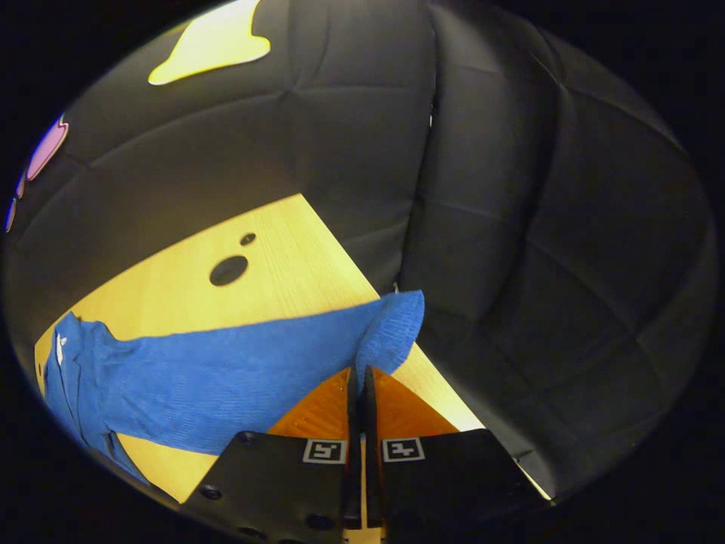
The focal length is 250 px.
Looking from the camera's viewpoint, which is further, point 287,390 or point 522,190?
point 522,190

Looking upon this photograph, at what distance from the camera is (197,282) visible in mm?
250

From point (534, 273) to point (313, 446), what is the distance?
503mm

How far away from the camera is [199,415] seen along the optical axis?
120mm

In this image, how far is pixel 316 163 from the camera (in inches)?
14.08

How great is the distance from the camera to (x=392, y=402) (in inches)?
3.81

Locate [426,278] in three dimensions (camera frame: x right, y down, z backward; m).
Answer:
(0.174, 0.019, -0.643)

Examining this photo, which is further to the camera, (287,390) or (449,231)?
(449,231)

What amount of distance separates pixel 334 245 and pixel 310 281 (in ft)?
0.20

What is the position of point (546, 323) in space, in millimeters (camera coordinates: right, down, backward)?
(409, 126, -413)

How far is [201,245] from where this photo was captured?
1.015ft

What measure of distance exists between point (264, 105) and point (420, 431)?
404mm

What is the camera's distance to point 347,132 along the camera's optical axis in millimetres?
333

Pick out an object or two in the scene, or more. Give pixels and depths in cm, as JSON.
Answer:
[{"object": "cuff", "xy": [394, 332], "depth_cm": 16.0}]

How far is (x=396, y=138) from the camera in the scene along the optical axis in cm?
37.6

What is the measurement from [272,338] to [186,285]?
17.0 cm

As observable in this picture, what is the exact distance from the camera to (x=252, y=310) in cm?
21.3

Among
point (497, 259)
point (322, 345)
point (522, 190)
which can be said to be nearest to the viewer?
point (322, 345)
